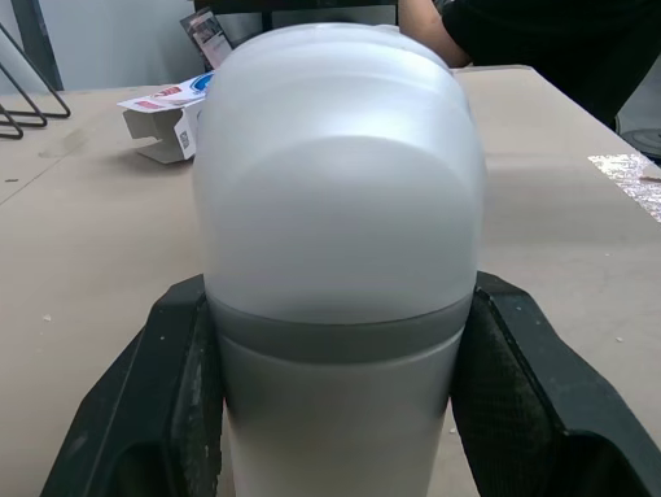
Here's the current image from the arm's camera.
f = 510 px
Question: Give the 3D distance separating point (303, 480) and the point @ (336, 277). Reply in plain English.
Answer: They're about 1.5 inches apart.

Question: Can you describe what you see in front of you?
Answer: A smooth white and grey object with a rounded top is between the two black fingers of my gripper, over a beige tabletop. Behind it on the left are a small printed box and some black wire, and part of a person in dark clothing is visible at the back right.

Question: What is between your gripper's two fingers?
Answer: A white, rounded-top container-like object

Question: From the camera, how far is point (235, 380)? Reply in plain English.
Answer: Roughly 3.0 inches from the viewpoint.

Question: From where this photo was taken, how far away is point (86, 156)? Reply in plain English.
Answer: That's 14.4 inches.

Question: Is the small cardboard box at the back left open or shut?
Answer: Open

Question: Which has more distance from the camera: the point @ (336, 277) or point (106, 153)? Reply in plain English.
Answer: My answer is point (106, 153).

